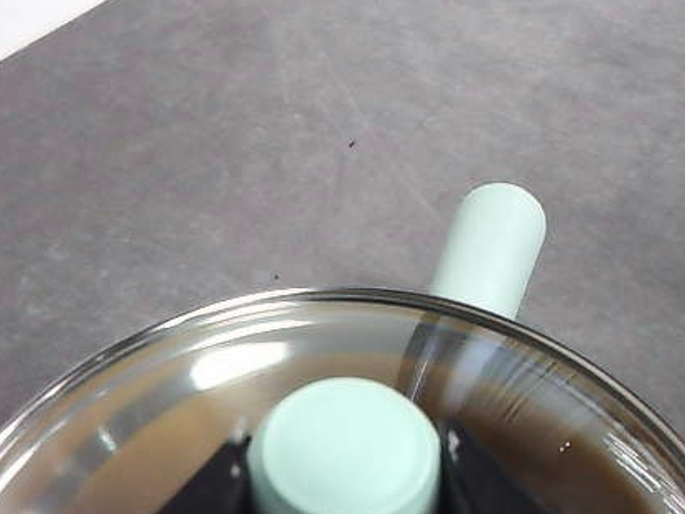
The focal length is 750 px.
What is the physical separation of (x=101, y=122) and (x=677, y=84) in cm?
39.5

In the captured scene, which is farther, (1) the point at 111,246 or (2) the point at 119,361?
(1) the point at 111,246

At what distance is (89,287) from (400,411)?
0.318m

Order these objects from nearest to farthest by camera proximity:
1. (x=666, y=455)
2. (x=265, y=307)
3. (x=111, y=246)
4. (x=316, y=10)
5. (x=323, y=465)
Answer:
(x=323, y=465) → (x=666, y=455) → (x=265, y=307) → (x=111, y=246) → (x=316, y=10)

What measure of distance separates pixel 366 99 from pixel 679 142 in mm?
205

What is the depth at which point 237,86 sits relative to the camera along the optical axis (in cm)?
53.9

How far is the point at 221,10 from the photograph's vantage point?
2.042 ft

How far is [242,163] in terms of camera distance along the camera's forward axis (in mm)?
474

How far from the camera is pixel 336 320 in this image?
0.180 metres

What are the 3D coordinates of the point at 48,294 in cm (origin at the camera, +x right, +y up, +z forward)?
(-15.5, -2.0, 39.6)

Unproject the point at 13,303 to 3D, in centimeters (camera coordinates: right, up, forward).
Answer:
(-17.0, -2.4, 39.0)

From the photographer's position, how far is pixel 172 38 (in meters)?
0.590

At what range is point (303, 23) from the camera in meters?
0.602

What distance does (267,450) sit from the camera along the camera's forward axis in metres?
0.109

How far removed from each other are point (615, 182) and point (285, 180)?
0.651 feet

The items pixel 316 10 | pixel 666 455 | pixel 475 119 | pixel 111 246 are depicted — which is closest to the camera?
pixel 666 455

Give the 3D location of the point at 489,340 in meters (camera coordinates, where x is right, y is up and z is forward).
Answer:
(0.034, -0.019, 0.173)

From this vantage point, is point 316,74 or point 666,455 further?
point 316,74

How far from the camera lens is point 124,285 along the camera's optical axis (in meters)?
0.399

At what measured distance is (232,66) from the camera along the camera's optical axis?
0.558 metres

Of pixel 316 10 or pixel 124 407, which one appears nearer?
pixel 124 407

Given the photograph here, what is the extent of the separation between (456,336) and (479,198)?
0.094m

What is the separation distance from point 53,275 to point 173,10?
1.007 ft
